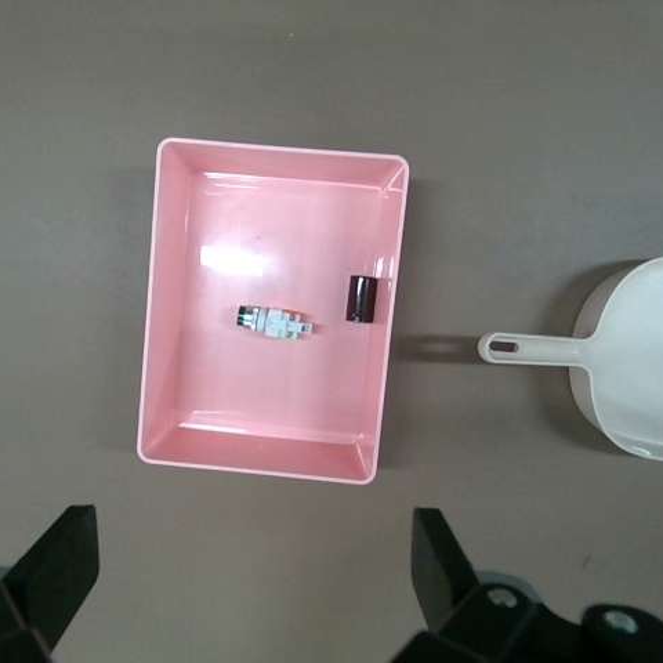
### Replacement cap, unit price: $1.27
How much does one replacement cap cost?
One replacement cap costs $1.27.

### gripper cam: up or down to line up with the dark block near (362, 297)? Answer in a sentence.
I'd say up.

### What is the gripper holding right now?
Nothing, it's empty

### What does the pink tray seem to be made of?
It seems to be made of shiny plastic.

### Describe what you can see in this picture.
A pink tray holding a small pale part and a short dark cylinder sits on a grey surface, with a white handled pan to the right and black gripper fingers at the bottom.

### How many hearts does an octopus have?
An octopus has three hearts.

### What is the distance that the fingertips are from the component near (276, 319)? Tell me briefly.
Around 436 mm to the component near (276, 319).

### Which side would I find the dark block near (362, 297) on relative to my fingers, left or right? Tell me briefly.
Right, as far as I can tell.

